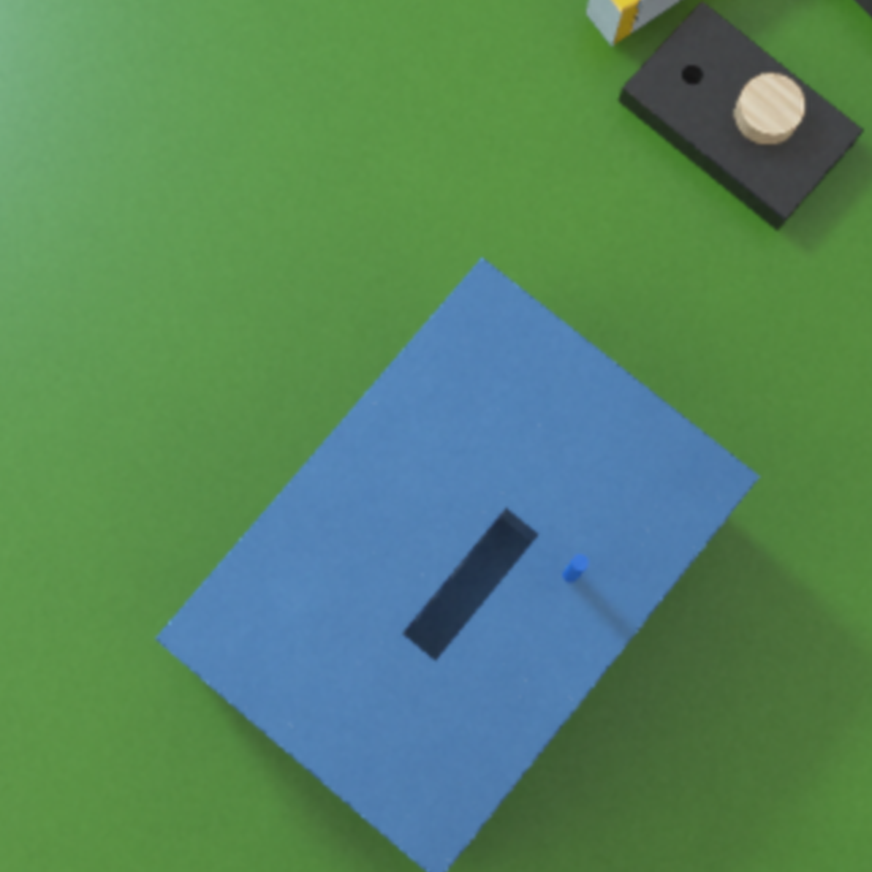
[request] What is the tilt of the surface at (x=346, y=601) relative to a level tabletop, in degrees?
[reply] 0 deg
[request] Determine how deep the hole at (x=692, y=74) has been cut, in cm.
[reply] 0.9 centimetres
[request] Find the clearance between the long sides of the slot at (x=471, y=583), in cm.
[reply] 1.2 centimetres
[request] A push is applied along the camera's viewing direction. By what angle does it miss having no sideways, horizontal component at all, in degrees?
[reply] 12 deg
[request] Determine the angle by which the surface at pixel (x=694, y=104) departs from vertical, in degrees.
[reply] 90 deg
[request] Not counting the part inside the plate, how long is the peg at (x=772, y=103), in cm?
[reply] 0.9 centimetres
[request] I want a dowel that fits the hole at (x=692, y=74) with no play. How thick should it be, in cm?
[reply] 0.7 centimetres
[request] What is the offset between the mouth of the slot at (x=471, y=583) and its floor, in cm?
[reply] 2.1 centimetres
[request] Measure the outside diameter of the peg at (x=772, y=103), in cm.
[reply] 2.0 centimetres
